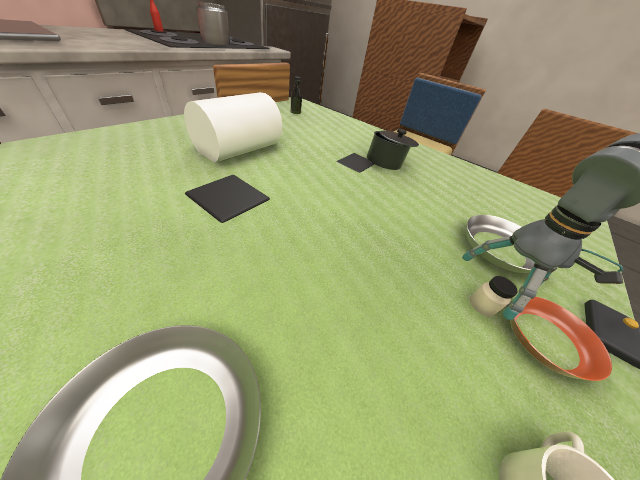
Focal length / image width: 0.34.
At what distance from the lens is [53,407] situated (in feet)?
0.954

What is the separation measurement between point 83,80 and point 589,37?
4.071 meters

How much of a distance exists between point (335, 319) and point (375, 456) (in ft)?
0.665

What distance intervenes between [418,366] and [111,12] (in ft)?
10.043

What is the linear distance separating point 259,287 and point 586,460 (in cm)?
52.5

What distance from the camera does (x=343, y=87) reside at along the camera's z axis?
3892mm

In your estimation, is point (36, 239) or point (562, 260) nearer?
point (562, 260)

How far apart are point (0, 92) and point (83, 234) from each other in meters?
1.396

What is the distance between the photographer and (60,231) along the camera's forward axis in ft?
1.731

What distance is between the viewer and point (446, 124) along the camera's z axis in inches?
71.83

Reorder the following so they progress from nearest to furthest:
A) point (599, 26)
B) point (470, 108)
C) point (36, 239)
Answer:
point (36, 239) < point (470, 108) < point (599, 26)

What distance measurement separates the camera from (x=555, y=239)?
0.383 m

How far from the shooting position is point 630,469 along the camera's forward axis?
1.156 ft

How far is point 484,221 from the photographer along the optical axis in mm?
746

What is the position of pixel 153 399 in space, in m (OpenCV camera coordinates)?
(-0.237, 0.227, 0.338)

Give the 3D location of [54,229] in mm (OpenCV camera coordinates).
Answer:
(-593, -23, 529)

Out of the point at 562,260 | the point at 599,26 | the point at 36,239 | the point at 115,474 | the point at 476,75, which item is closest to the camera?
the point at 115,474

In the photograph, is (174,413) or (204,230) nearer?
(174,413)

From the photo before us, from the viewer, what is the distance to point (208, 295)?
1.522ft

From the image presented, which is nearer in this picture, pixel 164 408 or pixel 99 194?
pixel 164 408

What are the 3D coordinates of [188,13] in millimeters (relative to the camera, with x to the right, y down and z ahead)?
(-1231, -2120, 2219)

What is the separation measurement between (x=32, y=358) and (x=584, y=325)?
991 millimetres

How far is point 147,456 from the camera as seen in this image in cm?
29.7
